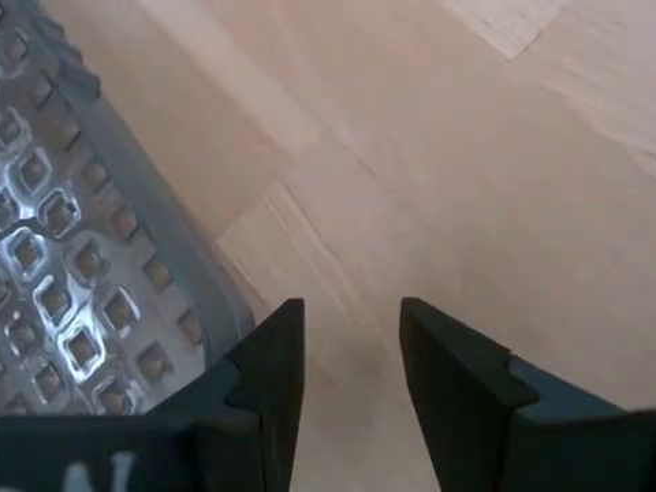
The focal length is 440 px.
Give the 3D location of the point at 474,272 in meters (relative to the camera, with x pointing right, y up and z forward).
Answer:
(0.037, -0.007, 0.114)

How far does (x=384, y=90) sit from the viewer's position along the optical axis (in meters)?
0.12

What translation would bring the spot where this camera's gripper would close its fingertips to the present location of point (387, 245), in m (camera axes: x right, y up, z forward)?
(0.007, 0.018, 0.010)

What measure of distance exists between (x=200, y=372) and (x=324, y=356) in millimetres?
34

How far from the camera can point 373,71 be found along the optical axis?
12.6cm

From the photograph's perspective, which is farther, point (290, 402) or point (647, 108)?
point (647, 108)

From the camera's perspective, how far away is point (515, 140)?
0.12m

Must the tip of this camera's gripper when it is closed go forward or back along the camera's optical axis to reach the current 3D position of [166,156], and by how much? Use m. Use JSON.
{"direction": "forward", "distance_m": 0.028}

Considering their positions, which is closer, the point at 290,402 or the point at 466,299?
the point at 290,402

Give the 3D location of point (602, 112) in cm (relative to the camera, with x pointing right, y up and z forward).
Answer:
(6.9, 3.3, 11.1)

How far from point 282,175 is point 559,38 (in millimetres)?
82

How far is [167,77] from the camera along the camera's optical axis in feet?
0.46

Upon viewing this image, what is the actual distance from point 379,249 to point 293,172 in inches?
1.31

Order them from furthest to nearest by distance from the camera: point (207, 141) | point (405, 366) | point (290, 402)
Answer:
point (207, 141) > point (405, 366) > point (290, 402)

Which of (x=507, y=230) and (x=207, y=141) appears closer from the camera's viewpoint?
(x=507, y=230)

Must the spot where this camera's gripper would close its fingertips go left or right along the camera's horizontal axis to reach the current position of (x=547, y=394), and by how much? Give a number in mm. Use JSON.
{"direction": "right", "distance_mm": 23}

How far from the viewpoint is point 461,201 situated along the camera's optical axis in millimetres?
116

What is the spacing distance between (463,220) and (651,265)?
44 millimetres

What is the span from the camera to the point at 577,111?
4.44 inches

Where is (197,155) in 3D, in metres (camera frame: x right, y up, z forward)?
(-0.040, 0.028, 0.134)

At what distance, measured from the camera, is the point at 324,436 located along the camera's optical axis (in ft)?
0.38

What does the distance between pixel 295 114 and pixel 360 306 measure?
0.192ft

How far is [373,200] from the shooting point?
0.12 m

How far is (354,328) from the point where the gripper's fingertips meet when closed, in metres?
0.009

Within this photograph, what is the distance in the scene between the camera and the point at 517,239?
0.11 meters

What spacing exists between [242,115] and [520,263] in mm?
88

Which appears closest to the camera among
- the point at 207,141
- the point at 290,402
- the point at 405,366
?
the point at 290,402
